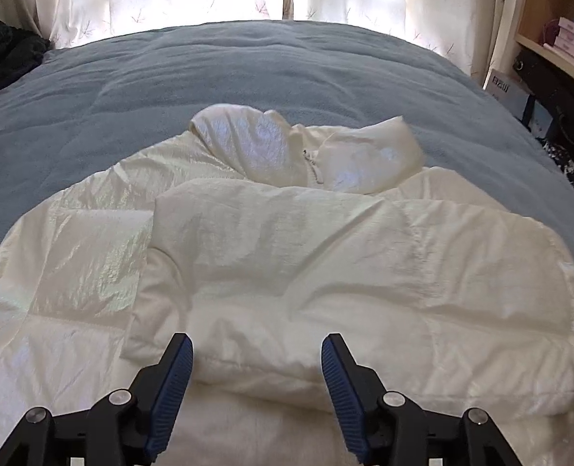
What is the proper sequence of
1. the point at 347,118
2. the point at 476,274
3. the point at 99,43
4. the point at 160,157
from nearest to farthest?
the point at 476,274 < the point at 160,157 < the point at 347,118 < the point at 99,43

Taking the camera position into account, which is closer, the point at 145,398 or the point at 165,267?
the point at 145,398

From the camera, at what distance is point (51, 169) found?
0.300 m

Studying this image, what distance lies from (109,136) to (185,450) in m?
0.382

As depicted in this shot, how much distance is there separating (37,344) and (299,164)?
245mm

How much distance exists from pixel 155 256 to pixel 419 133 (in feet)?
1.317

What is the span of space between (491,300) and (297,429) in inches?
6.08

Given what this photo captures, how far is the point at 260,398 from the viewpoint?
142 mm

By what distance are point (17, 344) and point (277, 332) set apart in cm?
17.3

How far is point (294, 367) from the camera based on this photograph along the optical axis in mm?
142

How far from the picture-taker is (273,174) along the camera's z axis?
9.69 inches

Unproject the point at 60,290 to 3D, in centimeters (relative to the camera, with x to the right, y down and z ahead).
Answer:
(-15.7, 3.6, 16.3)

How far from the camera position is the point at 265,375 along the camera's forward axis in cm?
14.0

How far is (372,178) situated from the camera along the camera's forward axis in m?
0.262

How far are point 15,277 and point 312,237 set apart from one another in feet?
0.752

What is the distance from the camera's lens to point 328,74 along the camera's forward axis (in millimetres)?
500

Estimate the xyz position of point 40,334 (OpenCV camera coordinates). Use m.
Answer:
(-0.159, 0.062, 0.138)

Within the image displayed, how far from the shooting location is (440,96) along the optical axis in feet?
1.738

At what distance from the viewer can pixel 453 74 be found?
70.2 cm

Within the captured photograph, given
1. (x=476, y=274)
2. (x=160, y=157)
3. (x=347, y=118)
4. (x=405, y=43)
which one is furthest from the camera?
(x=405, y=43)

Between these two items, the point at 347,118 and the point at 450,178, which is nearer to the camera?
the point at 450,178

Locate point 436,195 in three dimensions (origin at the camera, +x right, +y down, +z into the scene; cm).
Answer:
(14.3, -3.8, 26.3)

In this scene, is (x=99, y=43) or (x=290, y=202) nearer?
(x=290, y=202)
